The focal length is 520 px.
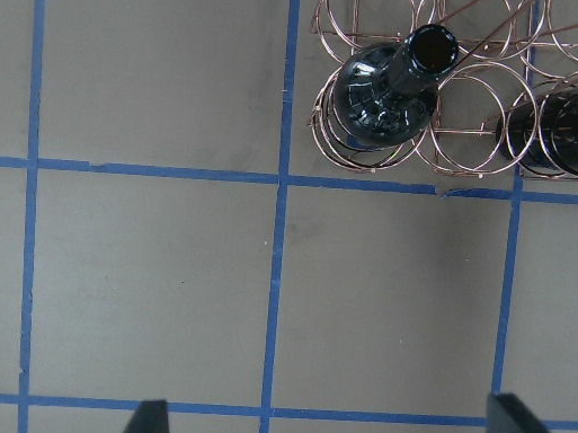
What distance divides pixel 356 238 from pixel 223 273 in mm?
139

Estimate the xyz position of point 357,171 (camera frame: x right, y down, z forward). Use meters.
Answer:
(0.068, -0.044, 0.515)

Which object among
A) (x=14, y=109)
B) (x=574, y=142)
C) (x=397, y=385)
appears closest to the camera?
(x=574, y=142)

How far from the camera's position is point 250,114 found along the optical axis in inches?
20.11

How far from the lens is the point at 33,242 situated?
0.51 meters

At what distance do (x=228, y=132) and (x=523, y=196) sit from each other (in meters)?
0.30

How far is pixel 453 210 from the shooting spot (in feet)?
1.73

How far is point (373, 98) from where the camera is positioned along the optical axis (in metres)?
0.34

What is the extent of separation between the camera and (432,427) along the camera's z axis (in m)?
0.55

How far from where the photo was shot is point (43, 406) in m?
0.53

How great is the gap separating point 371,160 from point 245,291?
0.598 ft

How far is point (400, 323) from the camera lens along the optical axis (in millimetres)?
536

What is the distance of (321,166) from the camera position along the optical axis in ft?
1.70

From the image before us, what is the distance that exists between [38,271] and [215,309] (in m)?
0.18

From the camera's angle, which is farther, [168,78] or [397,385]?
[397,385]

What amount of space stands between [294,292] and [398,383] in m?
0.14

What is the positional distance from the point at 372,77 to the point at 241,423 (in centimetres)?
37.9

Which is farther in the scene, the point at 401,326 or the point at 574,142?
the point at 401,326

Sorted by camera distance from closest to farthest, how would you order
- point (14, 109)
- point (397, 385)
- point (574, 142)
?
point (574, 142) < point (14, 109) < point (397, 385)

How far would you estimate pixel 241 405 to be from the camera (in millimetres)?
537

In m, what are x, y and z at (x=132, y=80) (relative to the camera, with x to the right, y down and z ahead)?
(-0.152, -0.132, 0.503)

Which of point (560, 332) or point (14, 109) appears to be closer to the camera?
point (14, 109)

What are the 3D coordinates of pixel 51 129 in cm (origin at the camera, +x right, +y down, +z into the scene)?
(-23.1, -8.5, 50.4)
